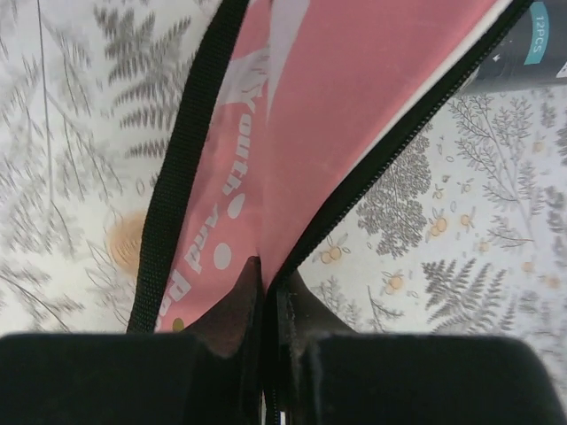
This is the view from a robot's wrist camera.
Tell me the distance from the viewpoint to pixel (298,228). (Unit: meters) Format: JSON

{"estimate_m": 0.109}

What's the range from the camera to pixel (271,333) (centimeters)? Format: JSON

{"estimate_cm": 10.1}

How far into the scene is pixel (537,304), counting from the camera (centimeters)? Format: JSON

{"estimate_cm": 36.3}

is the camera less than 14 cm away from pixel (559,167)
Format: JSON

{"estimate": false}

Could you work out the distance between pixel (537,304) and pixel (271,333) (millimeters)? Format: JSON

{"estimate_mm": 360}

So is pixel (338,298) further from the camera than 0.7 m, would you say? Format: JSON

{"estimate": false}

